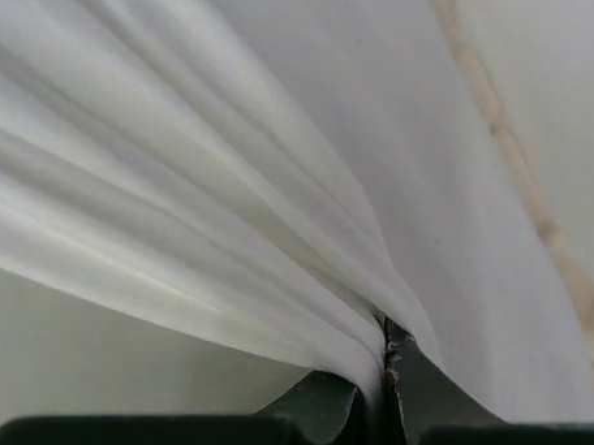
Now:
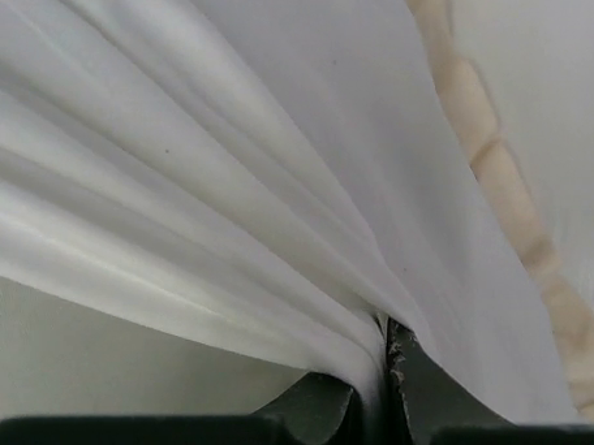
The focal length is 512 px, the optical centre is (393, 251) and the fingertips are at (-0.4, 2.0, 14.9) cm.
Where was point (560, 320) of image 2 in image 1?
[574, 297]
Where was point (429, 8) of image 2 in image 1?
out of view
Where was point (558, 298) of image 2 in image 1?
[568, 276]
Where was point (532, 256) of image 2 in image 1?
[542, 237]
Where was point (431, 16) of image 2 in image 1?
[437, 3]
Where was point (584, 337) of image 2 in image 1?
out of view
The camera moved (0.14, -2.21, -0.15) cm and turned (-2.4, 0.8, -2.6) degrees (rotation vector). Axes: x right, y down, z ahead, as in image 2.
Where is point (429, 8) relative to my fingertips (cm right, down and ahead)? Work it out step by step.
Same point in image 1: out of view, so can't triangulate
Depth ≈ 26.7 cm
Right of the camera = (x - centre x) × depth / focal length = (429 - 393) × 26.7 / 512 = 1.9 cm
Down from the camera = (y - centre y) × depth / focal length = (8 - 251) × 26.7 / 512 = -12.7 cm
From the fingertips = (right, down, depth) - fingertips = (1.9, -12.7, 26.7) - (-0.4, 2.0, 14.9) = (2.3, -14.7, 11.8) cm
Would closing now pinch that exact spot? no
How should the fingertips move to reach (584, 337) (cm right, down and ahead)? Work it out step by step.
Same point in image 1: out of view, so can't triangulate
Depth ≈ 25.1 cm
Right of the camera = (x - centre x) × depth / focal length = (584 - 393) × 25.1 / 512 = 9.4 cm
Down from the camera = (y - centre y) × depth / focal length = (337 - 251) × 25.1 / 512 = 4.2 cm
From the fingertips = (right, down, depth) - fingertips = (9.4, 4.2, 25.1) - (-0.4, 2.0, 14.9) = (9.8, 2.2, 10.2) cm
Would closing now pinch that exact spot? no
